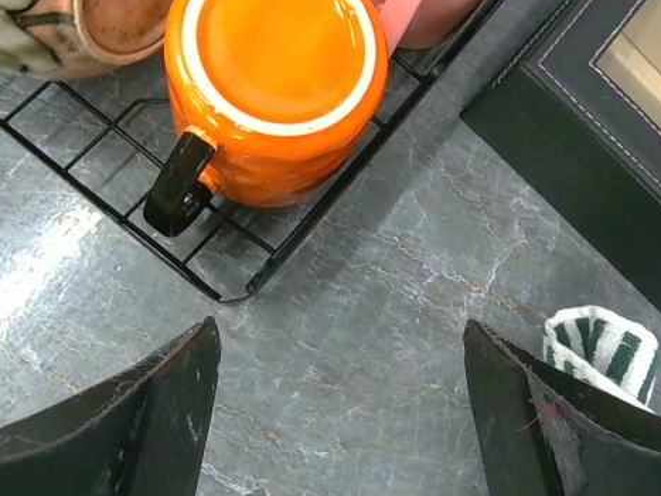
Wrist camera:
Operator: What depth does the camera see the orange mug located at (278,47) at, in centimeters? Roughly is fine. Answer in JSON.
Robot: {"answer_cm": 20}
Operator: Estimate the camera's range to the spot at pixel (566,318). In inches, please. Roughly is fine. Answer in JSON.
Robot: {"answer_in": 11}
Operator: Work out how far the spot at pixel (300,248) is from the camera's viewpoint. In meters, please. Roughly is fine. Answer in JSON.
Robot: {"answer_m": 0.31}
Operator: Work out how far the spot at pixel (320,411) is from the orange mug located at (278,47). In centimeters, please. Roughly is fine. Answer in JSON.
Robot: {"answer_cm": 19}
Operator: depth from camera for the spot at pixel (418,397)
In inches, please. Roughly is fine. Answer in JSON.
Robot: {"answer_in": 12}
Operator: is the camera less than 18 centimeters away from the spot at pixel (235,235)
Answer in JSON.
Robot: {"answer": false}
